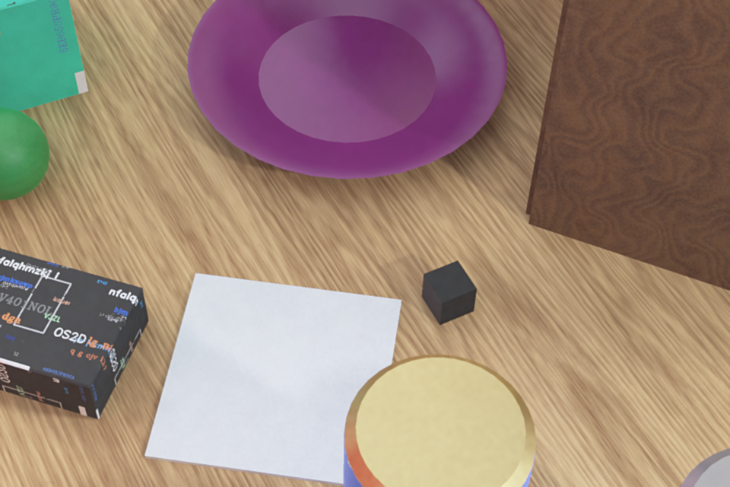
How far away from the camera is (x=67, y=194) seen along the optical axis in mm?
674

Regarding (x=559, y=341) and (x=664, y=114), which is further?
(x=559, y=341)

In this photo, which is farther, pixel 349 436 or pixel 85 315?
pixel 85 315

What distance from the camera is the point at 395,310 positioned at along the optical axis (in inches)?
24.85

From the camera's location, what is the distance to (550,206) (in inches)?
25.61

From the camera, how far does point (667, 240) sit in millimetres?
635

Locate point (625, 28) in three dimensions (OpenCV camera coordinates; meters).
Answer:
(0.107, -0.088, 0.549)

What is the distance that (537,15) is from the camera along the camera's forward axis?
2.494 ft

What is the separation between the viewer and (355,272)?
64.7cm

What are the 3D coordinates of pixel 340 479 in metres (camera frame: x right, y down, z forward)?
(-0.011, 0.102, 0.576)

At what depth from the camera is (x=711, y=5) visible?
52.4 cm

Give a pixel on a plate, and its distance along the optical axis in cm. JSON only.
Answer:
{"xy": [347, 81], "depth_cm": 72.0}

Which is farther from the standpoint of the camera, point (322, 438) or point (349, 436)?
point (322, 438)

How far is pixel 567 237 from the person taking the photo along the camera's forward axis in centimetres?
66.2

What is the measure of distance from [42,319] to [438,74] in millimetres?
257

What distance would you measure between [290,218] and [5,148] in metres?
0.141

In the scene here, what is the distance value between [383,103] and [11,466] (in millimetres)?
270

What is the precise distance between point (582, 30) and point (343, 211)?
0.167m
